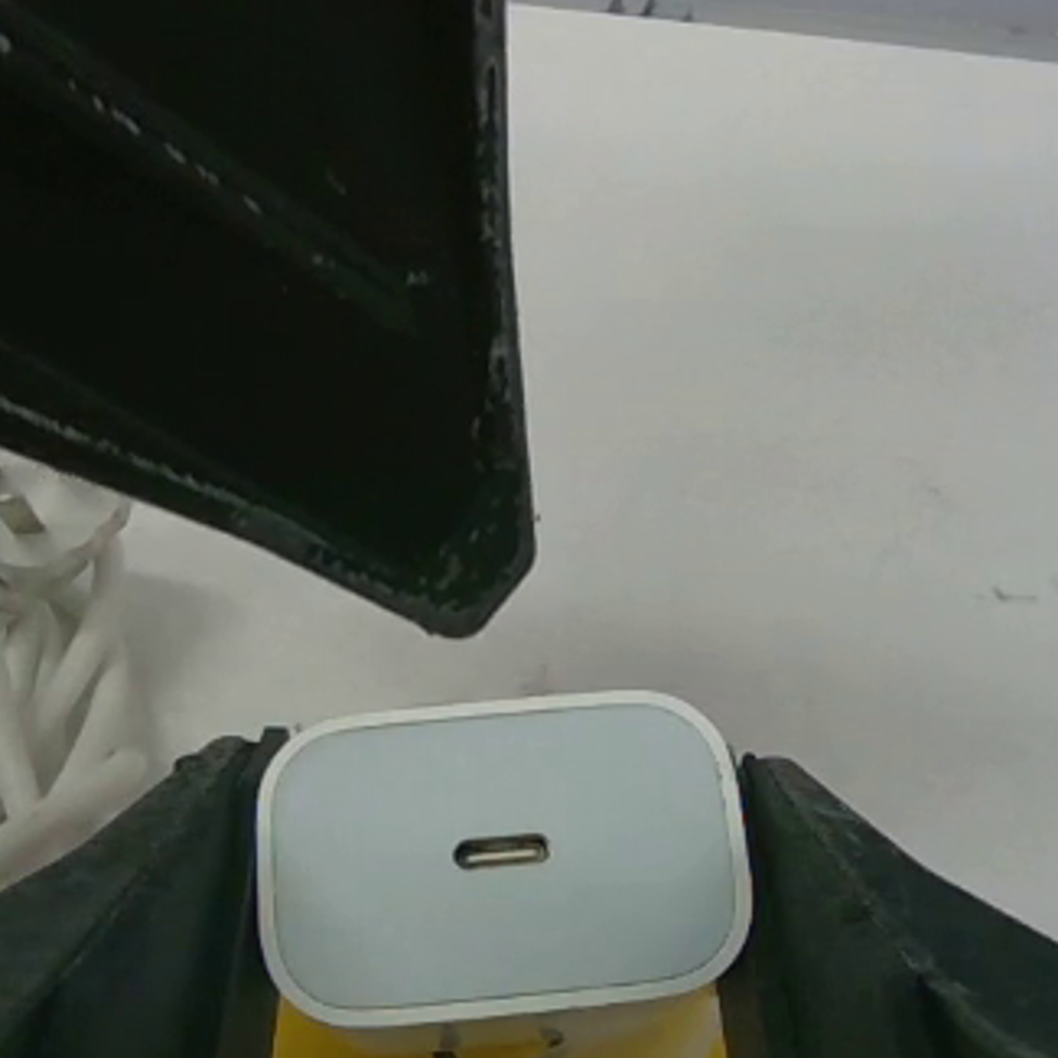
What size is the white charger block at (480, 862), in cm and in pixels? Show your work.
Real span ≈ 4.2 cm
Edges: (258, 888), (740, 833)
Span in pixels = √((740 − 258)² + (888 − 833)²) = 485 px
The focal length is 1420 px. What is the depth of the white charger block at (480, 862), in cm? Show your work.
Distance = focal length × real span ÷ span in pixels = 1420 × 4.2 ÷ 485 = 12.3 cm
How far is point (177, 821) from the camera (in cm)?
11.8
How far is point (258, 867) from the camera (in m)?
0.121
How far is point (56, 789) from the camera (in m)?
0.265
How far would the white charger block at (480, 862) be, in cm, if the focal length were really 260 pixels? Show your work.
Distance = focal length × real span ÷ span in pixels = 260 × 4.2 ÷ 485 = 2.3 cm
